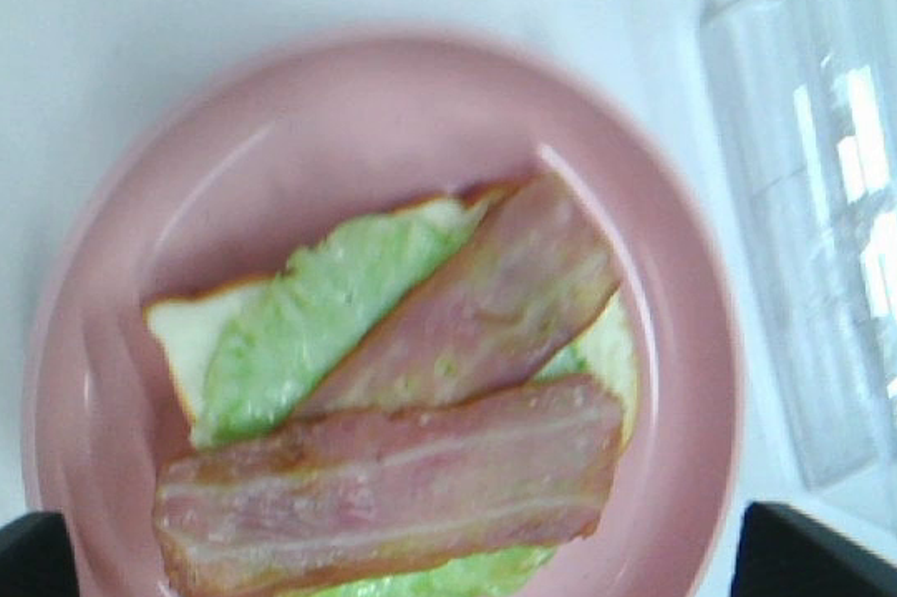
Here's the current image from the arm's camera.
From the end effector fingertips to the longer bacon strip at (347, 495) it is four inches.
